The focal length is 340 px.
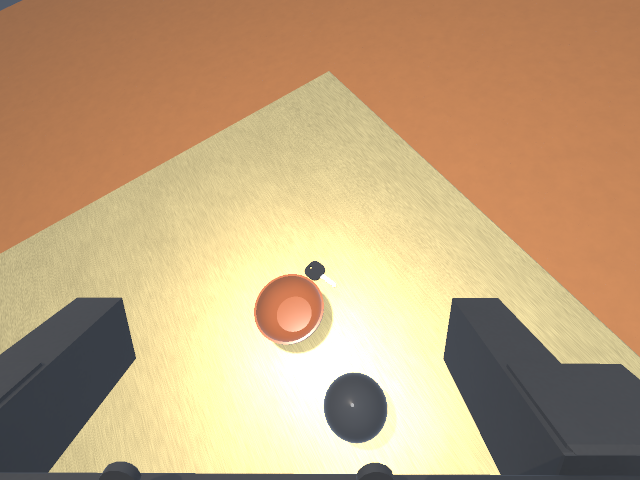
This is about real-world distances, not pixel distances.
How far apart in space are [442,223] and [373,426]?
0.293 metres

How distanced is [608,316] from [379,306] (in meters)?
1.070

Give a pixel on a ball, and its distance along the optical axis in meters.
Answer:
(355, 407), 0.345 meters

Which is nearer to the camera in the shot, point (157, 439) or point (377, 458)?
point (377, 458)

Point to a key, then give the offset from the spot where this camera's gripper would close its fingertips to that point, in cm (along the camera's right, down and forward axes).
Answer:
[317, 272], offset (0.6, 2.2, 39.8)

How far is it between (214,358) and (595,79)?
1986 millimetres

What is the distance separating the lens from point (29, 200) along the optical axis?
1.843 m

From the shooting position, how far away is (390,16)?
6.702 ft

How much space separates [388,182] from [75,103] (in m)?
2.502

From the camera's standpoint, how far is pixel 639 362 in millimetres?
379

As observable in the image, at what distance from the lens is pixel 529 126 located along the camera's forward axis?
4.891 ft

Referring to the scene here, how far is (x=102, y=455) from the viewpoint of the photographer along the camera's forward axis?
433 mm

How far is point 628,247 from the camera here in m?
1.180

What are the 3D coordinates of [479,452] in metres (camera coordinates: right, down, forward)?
(0.173, 0.230, 0.367)

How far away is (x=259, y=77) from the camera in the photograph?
199.1 cm

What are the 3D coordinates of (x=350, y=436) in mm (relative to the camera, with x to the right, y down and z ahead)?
(31, 201, 346)

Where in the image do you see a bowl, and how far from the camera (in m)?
(289, 309), 0.476 m

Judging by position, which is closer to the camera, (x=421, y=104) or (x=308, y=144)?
(x=308, y=144)

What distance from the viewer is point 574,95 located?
152.6cm

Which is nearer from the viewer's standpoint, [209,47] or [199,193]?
[199,193]
